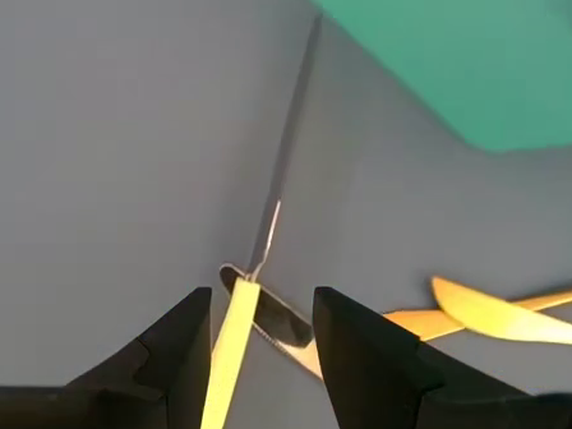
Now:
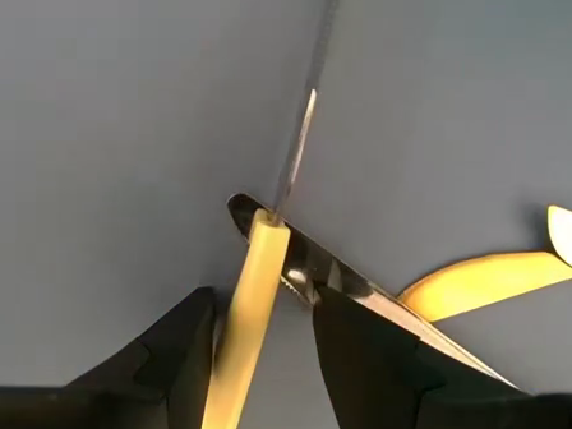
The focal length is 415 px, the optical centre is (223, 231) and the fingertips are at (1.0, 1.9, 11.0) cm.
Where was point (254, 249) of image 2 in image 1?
[234, 299]
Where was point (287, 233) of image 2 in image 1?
[258, 287]
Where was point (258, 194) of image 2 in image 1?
[238, 264]
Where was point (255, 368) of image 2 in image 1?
[236, 393]
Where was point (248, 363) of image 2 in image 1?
[231, 385]
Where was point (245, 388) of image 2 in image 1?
[227, 403]
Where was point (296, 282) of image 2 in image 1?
[265, 329]
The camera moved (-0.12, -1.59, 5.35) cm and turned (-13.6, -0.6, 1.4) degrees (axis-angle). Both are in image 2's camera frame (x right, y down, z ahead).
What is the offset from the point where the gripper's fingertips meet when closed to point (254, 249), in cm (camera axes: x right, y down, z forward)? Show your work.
Match in image 1: (234, 299)
Lens distortion: small
Without the rotation = (234, 299) rotated by (13.6, 0.6, -1.4) degrees = (239, 200)
Parallax in y = 200 - 249 = -49 px
Pixels from centre = 200 - 231 = -31 px
Depth = (focal length * move down - pixels from centre * move ahead) / parallax = (415 * (-1.59) - (-31) * 5.35) / (-49) = (-659.85 - (-165.85)) / (-49) = -494 / (-49) = 10.1 cm
Right of the camera = (x - centre x) * depth / focal length = (254 - 223) * 10.1 / 415 = 0.8 cm
Down from the camera = (y - centre y) * depth / focal length = (249 - 231) * 10.1 / 415 = 0.4 cm
From the fingertips = (right, down, depth) - fingertips = (0.8, 0.4, 10.1) - (1.0, 1.9, 11.0) = (-0.2, -1.5, -0.9) cm
Between the fingers? maybe
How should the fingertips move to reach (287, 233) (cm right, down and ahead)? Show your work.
Match in image 1: (258, 287)
Lens distortion: small
Without the rotation = (258, 287) rotated by (13.6, 0.6, -1.4) degrees = (262, 187)
Parallax in y = 187 - 233 = -46 px
Pixels from centre = 187 - 231 = -44 px
Depth = (focal length * move down - pixels from centre * move ahead) / parallax = (415 * (-1.59) - (-44) * 5.35) / (-46) = (-659.85 - (-235.4)) / (-46) = -424.45 / (-46) = 9.2 cm
Right of the camera = (x - centre x) * depth / focal length = (287 - 223) * 9.2 / 415 = 1.4 cm
Down from the camera = (y - centre y) * depth / focal length = (233 - 231) * 9.2 / 415 = 0.0 cm
From the fingertips = (right, down, depth) - fingertips = (1.4, 0.0, 9.2) - (1.0, 1.9, 11.0) = (0.4, -1.9, -1.8) cm
Between the fingers? no
